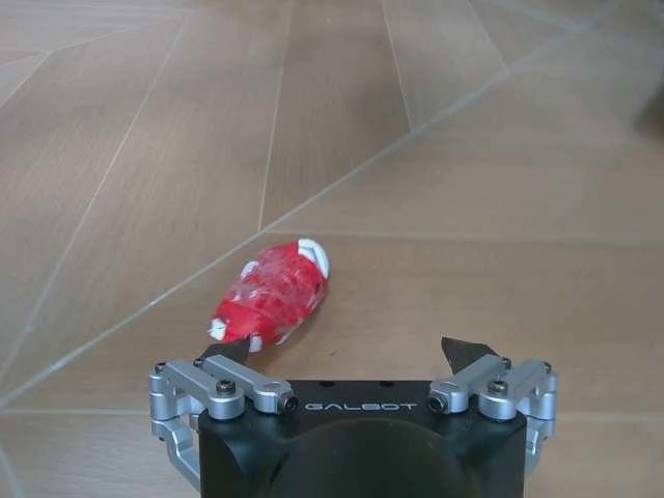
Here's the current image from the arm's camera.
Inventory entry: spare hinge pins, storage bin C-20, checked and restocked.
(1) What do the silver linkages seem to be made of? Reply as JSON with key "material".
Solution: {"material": "metal"}
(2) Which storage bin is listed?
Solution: The listed storage bin is C-20.
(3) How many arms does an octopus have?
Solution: Eight arms
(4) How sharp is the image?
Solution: The image is somewhat soft and hazy, though the gripper looks fairly clear.
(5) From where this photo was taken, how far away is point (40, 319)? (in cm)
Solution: about 27cm
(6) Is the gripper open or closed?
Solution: Open, fingers wide apart
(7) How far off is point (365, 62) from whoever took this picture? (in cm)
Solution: about 50cm
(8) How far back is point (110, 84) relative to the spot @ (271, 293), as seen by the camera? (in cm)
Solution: about 22cm
